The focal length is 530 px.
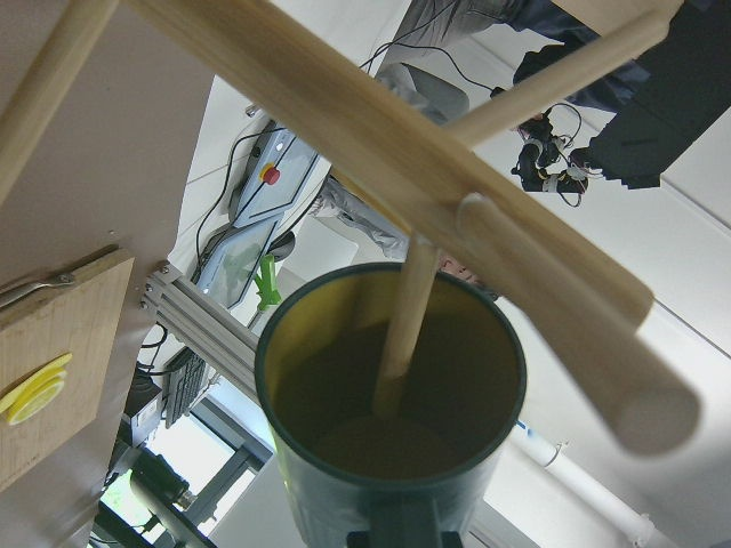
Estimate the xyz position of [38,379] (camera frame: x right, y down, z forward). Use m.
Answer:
(-0.301, 0.094, 0.487)

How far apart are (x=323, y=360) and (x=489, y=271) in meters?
0.09

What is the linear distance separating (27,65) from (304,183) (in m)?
0.79

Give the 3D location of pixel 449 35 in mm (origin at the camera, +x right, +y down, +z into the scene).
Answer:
(185, -537, 1181)

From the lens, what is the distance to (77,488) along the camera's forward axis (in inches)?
35.53

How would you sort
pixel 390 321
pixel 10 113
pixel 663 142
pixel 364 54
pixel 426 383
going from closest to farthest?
1. pixel 10 113
2. pixel 390 321
3. pixel 426 383
4. pixel 663 142
5. pixel 364 54

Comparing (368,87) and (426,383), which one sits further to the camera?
(426,383)

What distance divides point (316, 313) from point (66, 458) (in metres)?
0.76

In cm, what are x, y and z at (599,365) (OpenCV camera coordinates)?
(2.8, 1.1, 6.4)

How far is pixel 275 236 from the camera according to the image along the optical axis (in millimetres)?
1250

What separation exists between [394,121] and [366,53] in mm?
952

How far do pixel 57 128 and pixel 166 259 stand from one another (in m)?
0.26

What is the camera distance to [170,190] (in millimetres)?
507

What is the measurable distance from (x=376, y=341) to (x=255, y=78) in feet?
0.33

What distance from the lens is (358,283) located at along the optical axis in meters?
0.17

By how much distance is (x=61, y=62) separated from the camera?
136 millimetres

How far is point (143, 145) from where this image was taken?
426mm

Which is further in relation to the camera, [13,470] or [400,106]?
[13,470]

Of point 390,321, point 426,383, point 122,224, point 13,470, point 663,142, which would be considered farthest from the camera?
point 663,142

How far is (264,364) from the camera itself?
0.15m

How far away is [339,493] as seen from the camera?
0.13 metres

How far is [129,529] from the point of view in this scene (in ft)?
3.99

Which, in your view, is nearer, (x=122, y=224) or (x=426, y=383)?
(x=426, y=383)
